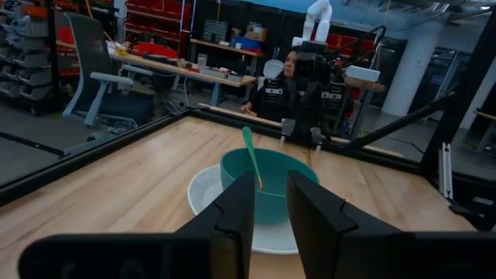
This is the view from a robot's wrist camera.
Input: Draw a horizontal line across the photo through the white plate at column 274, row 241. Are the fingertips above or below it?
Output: Above.
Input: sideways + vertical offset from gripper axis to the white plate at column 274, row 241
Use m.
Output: right by 0.023 / down by 0.188
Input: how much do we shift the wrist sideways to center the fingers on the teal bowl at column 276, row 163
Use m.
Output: right by 0.035
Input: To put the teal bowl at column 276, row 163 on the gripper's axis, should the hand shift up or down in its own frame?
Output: down
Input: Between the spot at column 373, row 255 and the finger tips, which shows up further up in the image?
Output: The finger tips.
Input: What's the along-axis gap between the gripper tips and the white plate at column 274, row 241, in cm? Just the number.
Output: 17.8
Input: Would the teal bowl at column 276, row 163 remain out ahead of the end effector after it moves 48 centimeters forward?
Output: No.
